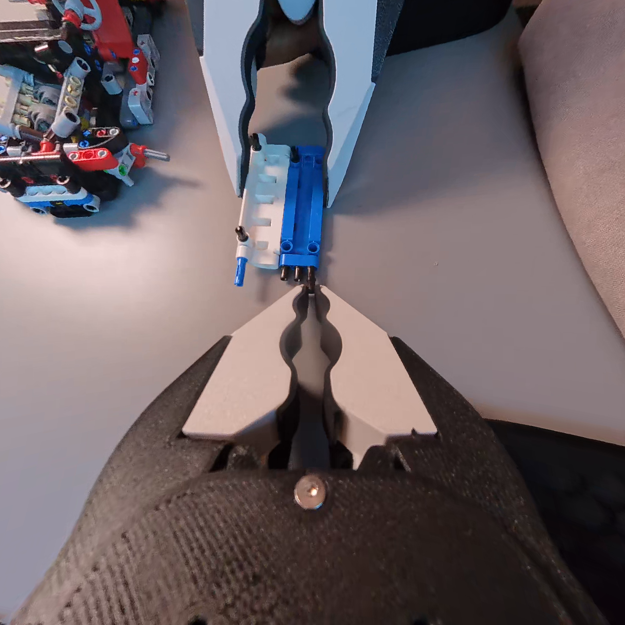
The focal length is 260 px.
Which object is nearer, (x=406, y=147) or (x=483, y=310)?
(x=483, y=310)

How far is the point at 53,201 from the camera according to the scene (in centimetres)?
15.8

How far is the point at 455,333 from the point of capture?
0.152 meters

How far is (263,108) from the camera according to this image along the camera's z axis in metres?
0.196

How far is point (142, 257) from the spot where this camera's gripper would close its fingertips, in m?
0.109

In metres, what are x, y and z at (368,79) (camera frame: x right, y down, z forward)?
(0.028, -0.117, 0.132)

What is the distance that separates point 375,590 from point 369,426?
0.030 metres

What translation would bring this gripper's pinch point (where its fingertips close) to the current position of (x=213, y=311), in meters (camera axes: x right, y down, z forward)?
(-0.059, 0.014, 0.003)

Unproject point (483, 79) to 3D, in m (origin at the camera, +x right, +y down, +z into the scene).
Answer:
(0.133, -0.180, 0.203)

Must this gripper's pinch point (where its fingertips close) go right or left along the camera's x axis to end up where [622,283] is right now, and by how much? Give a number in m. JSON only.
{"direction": "right", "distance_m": 0.169}

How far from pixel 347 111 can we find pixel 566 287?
0.164m

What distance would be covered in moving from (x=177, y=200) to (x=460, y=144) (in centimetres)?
20.1

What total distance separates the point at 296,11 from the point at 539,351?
0.230 m

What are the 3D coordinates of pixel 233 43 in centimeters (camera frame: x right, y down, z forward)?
(-3.7, -12.7, 12.4)

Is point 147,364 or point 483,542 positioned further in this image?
point 147,364

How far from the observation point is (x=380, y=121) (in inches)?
7.58

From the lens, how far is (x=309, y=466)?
0.133 meters

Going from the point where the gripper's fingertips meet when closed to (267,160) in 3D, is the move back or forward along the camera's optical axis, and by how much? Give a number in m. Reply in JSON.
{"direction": "forward", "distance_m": 0.022}

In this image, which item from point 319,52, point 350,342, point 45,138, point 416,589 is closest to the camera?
point 416,589

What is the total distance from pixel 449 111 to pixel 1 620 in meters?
0.381

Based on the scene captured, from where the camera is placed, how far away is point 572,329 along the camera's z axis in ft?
0.497

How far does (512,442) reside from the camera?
0.120 metres

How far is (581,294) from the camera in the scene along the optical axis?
0.516ft

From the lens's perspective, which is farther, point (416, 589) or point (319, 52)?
point (319, 52)

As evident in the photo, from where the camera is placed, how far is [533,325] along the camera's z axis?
6.00 inches

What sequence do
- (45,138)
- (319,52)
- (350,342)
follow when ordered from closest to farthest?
(350,342)
(45,138)
(319,52)

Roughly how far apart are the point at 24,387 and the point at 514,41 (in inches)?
16.55
